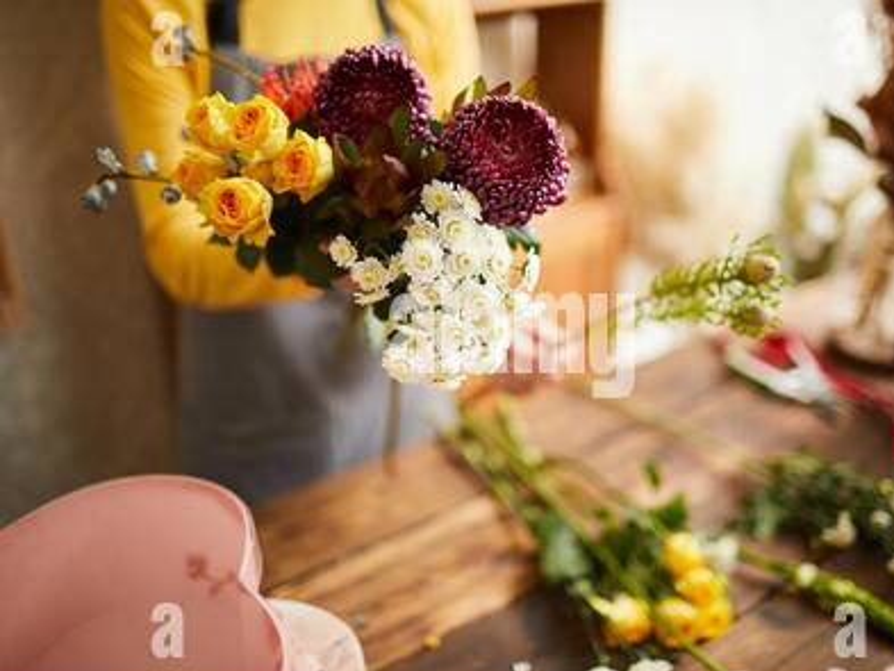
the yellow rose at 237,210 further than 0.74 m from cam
Yep.
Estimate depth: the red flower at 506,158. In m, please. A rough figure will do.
0.95 m.
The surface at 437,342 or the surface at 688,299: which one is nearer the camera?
The surface at 437,342.
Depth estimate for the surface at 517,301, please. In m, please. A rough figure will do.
0.99 m.
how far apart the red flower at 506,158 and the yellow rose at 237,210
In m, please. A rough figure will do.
0.22 m.
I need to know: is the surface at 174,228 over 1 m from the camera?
Yep.
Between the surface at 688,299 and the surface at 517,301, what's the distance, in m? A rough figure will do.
0.23 m.
